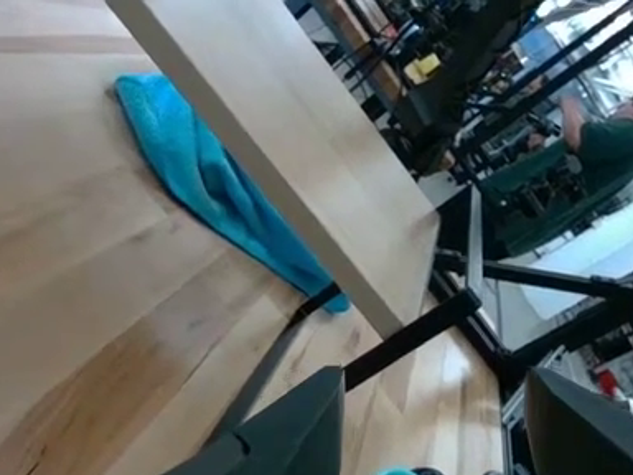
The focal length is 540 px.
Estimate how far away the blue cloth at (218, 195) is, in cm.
42.3
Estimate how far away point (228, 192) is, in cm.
44.9
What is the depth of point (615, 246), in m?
3.817
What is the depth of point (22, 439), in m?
0.227
